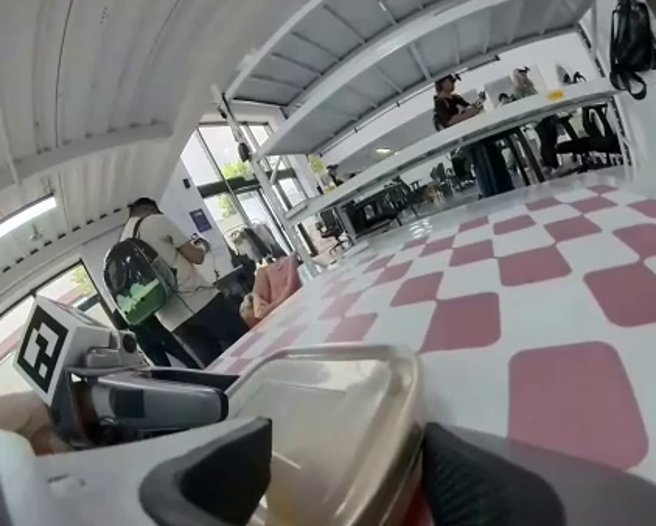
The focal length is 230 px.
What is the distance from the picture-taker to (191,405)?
12.5 centimetres

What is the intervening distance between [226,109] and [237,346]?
1.438 metres

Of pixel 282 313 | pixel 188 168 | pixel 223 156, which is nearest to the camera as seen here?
pixel 282 313

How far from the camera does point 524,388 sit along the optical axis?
95 millimetres

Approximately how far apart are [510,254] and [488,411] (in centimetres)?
23.0

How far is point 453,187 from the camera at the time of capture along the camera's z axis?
5822mm

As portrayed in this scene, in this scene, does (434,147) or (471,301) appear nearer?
(471,301)

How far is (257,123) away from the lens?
6635mm

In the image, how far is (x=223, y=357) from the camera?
0.480m

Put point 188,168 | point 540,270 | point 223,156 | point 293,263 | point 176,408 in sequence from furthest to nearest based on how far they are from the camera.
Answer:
point 223,156, point 188,168, point 293,263, point 540,270, point 176,408

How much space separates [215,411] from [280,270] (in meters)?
2.226

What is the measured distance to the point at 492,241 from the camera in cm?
31.6

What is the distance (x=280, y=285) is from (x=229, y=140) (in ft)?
17.932

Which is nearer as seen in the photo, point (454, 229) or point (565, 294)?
point (565, 294)

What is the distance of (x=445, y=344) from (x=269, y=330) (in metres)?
0.382

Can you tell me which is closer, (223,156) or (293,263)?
(293,263)

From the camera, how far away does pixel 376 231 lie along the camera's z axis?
2.163m

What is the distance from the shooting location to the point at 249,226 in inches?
227.65

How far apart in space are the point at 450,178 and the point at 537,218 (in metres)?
6.368

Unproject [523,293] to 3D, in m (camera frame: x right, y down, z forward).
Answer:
(0.177, 0.021, 0.172)

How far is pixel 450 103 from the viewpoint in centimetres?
205.9

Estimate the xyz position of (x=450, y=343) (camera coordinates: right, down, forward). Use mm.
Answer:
(99, 63, 167)

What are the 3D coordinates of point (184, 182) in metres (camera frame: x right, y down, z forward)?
(-2.931, -1.718, 4.484)
